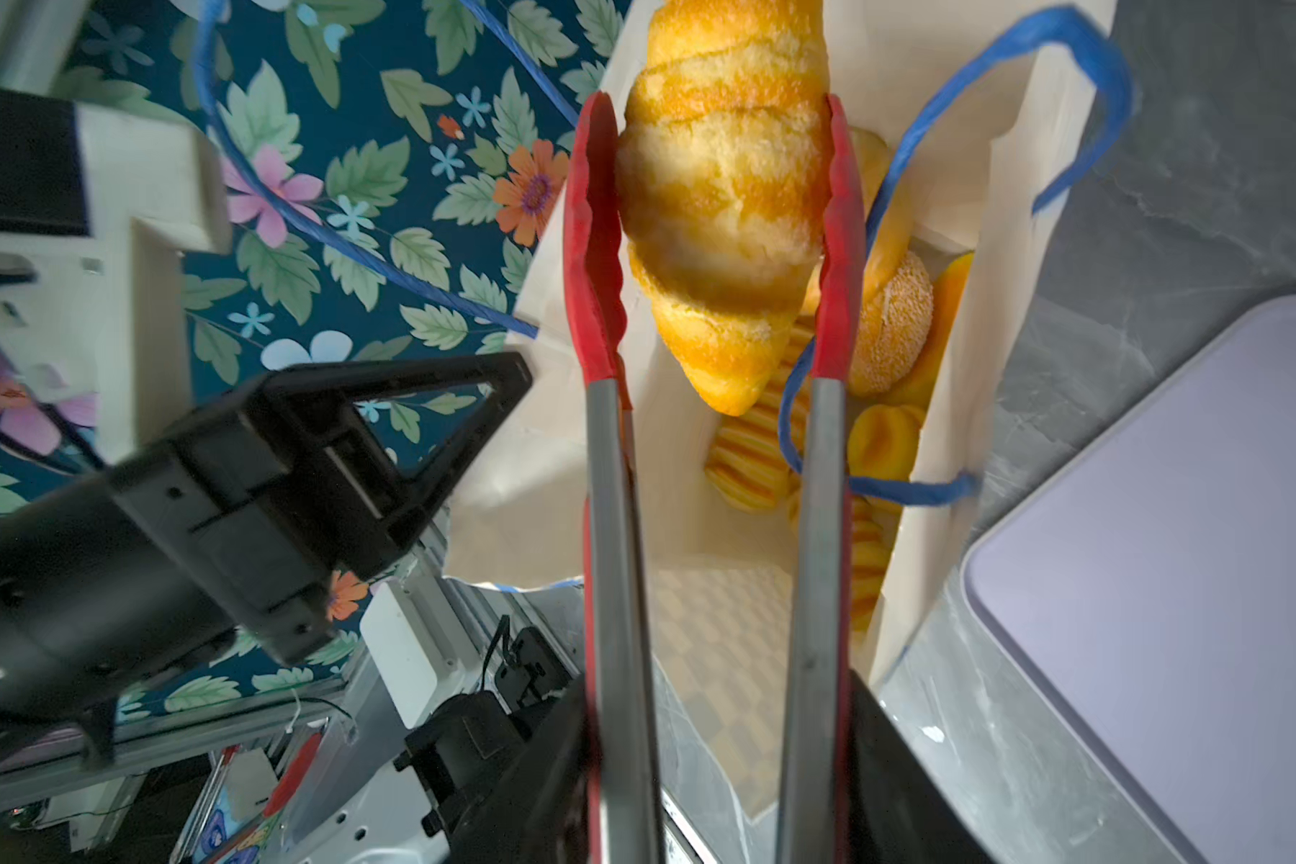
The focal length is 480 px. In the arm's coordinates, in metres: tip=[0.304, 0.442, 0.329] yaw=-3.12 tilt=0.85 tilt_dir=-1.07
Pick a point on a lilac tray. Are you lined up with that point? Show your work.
Lilac tray: at (1186, 561)
Where the gripper would land if lowered vertically: (708, 693)
Gap right in the picture ≈ 0.165 m
Gap up in the picture ≈ 0.020 m
Picture right, in the arm's axes = (cos(yaw), sin(yaw)) = (cos(-3.12), sin(-3.12)) = (-1.000, -0.022)
Picture up, in the arm's axes = (-sin(yaw), cos(yaw)) = (0.022, -1.000)
Move = gap right × picture right + gap up × picture up = 0.165 × (-1.000, -0.022) + 0.020 × (0.022, -1.000) = (-0.165, -0.024) m
New position = tip + move = (0.304, 0.442) + (-0.165, -0.024) = (0.139, 0.418) m
Distance to move = √((-0.165)² + (-0.024)²) = 0.167 m
Lined up (within 0.02 m)? 0.167 ≥ 0.02, so no
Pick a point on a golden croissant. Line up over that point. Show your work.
Golden croissant: at (723, 188)
Where the gripper would land if lowered vertically: (708, 693)
Gap right in the picture ≈ 0.007 m
Gap up in the picture ≈ 0.102 m
Picture right, in the arm's axes = (cos(yaw), sin(yaw)) = (cos(-3.12), sin(-3.12)) = (-1.000, -0.022)
Picture up, in the arm's axes = (-sin(yaw), cos(yaw)) = (0.022, -1.000)
Move = gap right × picture right + gap up × picture up = 0.007 × (-1.000, -0.022) + 0.102 × (0.022, -1.000) = (-0.005, -0.102) m
New position = tip + move = (0.304, 0.442) + (-0.005, -0.102) = (0.299, 0.340) m
Distance to move = √((-0.005)² + (-0.102)²) = 0.102 m
Lined up before the move (within 0.02 m)? 0.102 ≥ 0.02, so no
